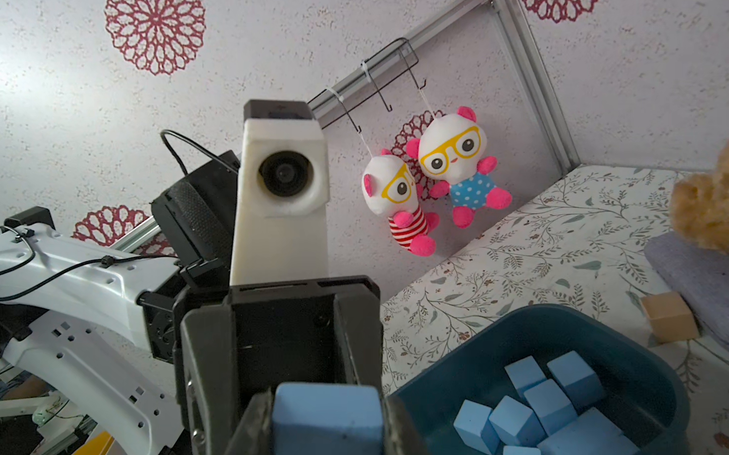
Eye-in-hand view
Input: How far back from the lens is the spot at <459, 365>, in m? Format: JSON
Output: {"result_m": 0.384}
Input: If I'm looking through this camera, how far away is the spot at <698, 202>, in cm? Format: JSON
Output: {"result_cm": 34.6}
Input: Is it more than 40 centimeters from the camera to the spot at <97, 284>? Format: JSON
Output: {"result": false}
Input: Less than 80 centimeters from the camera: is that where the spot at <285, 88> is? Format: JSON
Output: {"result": true}
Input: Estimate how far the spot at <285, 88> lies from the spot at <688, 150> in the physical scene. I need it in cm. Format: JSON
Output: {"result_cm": 64.6}
